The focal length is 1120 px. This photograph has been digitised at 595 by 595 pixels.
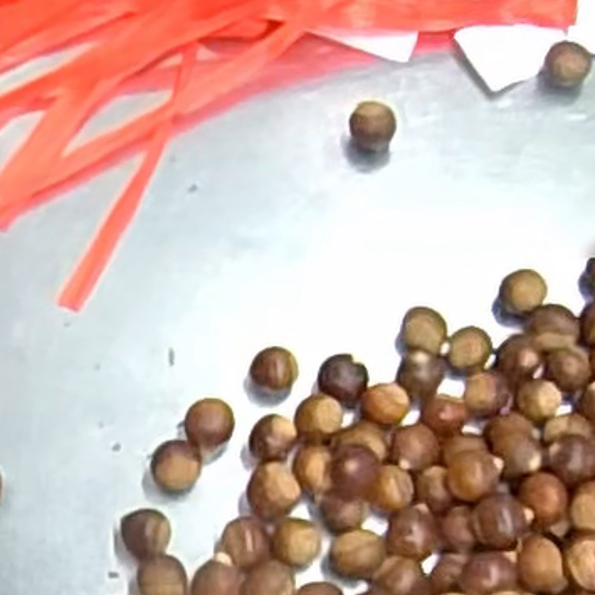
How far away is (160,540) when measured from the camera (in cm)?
48.6

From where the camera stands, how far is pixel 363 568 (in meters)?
0.479

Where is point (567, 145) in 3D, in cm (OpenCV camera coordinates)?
(14.2, -7.9, 59.4)

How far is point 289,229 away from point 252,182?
3.1 cm

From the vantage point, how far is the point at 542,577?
460mm

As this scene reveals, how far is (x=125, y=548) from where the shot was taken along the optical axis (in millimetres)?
496

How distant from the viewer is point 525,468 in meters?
0.480

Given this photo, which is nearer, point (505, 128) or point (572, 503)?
point (572, 503)

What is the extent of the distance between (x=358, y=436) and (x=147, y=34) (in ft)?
0.832

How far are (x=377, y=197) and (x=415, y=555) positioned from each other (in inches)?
7.68

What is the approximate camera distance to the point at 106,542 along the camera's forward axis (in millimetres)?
497

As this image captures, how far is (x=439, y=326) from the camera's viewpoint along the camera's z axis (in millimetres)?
530

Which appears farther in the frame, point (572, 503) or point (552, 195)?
point (552, 195)

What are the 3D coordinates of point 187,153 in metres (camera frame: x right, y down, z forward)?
(-0.057, -0.074, 0.586)

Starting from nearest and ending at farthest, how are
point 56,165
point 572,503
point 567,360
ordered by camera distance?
point 572,503
point 567,360
point 56,165

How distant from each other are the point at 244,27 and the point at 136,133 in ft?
0.266

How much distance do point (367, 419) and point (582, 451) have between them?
9.7cm

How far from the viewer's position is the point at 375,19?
604 millimetres

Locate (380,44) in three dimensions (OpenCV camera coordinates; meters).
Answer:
(0.045, -0.135, 0.610)

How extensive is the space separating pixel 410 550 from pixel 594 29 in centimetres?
30.5

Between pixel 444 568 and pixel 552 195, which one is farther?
pixel 552 195

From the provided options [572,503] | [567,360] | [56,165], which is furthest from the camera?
[56,165]

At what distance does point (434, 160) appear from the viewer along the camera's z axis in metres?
0.592
